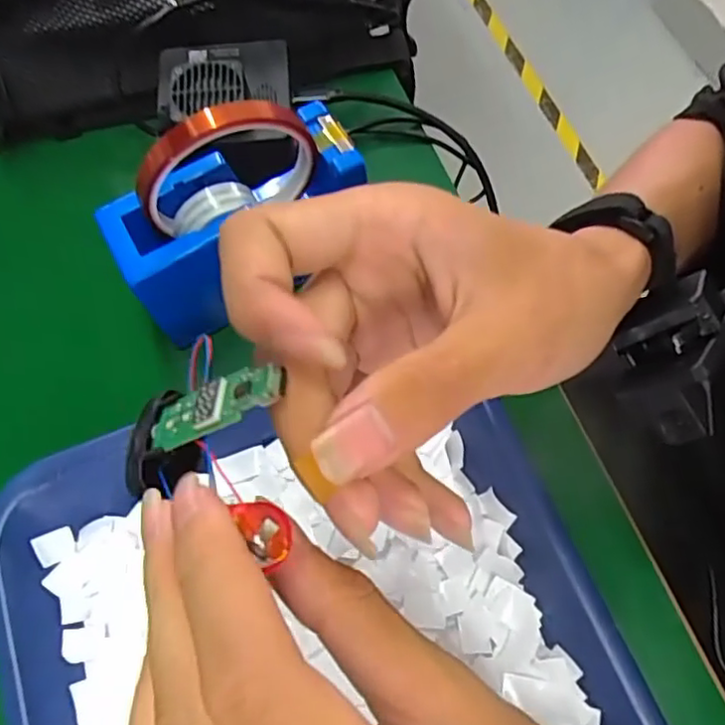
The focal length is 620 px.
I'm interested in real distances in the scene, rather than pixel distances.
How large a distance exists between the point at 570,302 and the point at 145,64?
0.339m

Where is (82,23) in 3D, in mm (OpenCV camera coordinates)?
(-169, -205, 373)

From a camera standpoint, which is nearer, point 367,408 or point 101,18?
point 367,408

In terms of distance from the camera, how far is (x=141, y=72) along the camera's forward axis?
1.289 ft

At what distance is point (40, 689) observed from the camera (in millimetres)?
271

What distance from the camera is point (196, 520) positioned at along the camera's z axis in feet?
0.422

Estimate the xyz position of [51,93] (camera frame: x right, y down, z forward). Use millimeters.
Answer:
(-198, -171, 391)

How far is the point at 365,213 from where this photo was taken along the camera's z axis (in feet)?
0.517

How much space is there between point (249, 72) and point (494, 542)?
294 mm

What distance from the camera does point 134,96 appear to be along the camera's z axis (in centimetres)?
40.3

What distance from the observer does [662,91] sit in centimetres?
153.2

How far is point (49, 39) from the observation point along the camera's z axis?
0.375 meters

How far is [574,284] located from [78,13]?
352mm

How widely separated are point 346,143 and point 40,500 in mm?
227

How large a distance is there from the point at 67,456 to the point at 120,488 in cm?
3.3

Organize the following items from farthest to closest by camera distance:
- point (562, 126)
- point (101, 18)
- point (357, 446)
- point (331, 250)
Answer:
point (562, 126) → point (101, 18) → point (331, 250) → point (357, 446)

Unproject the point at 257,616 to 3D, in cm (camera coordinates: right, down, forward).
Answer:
(-1.9, 4.6, 11.4)

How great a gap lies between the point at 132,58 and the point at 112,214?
0.153m

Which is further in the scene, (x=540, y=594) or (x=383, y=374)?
(x=540, y=594)

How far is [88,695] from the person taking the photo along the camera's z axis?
28.1 cm

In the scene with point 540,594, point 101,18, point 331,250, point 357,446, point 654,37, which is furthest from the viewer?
point 654,37

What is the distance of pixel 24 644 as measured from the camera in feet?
0.909
